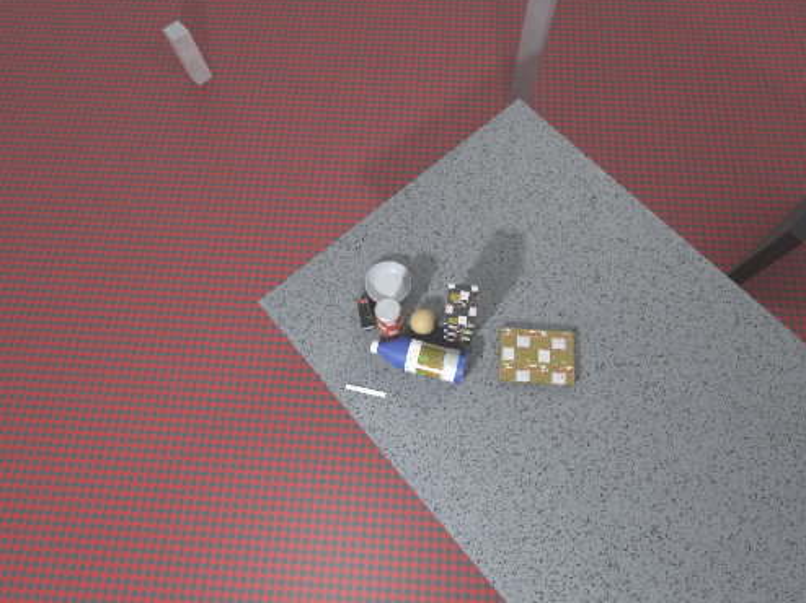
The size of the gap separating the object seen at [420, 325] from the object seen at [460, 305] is 20 mm.
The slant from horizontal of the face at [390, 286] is 0°.
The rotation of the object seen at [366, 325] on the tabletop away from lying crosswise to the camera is 76°.
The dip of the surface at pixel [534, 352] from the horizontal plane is 0°.
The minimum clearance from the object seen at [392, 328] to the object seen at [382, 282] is 18 mm.
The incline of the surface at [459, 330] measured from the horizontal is 88°.
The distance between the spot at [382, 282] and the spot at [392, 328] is 155 mm.
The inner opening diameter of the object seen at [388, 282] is 101 mm.
